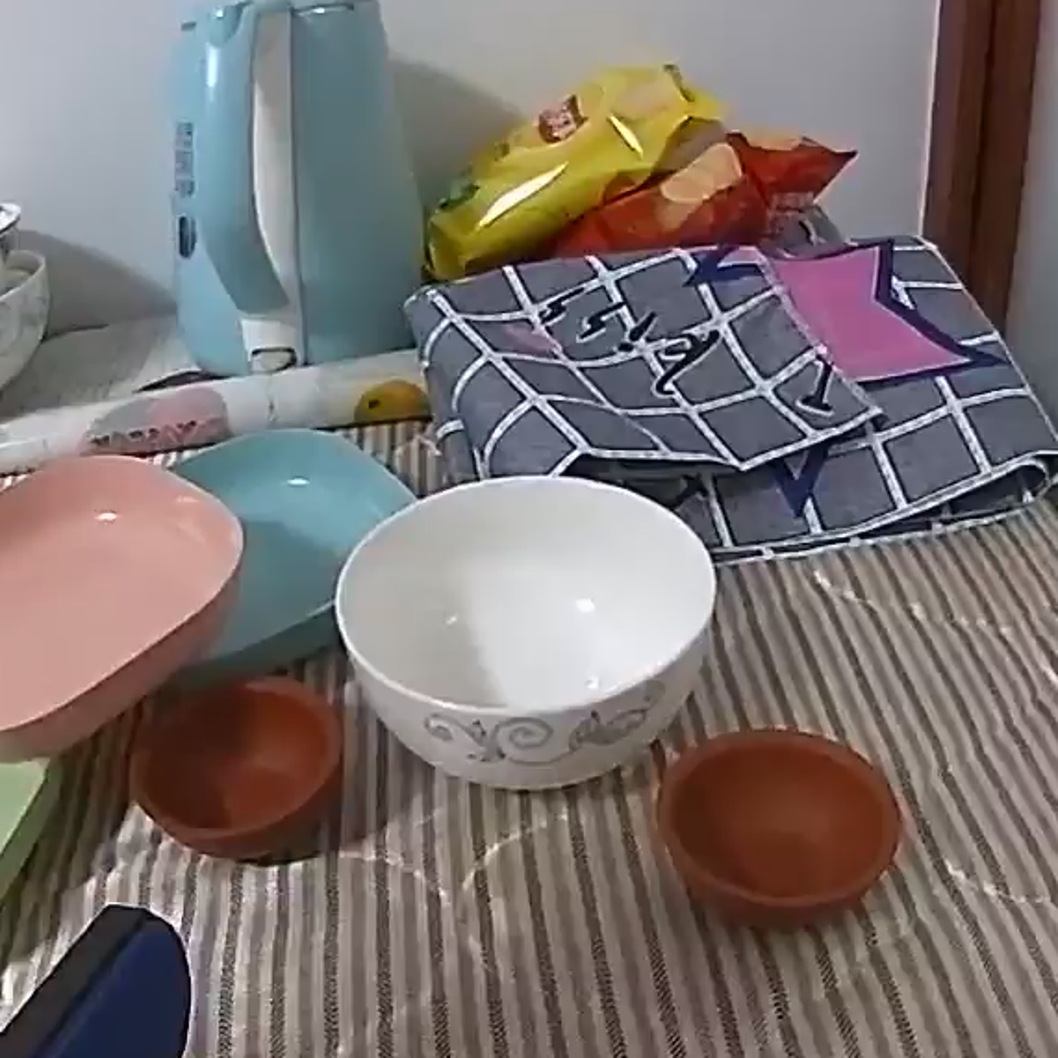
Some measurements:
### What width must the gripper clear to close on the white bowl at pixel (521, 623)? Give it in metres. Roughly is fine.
Around 0.12 m, I'd say.

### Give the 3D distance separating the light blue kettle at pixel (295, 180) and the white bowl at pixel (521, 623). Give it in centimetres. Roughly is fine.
They're about 27 cm apart.

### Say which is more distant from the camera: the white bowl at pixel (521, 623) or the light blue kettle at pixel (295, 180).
Probably the light blue kettle.

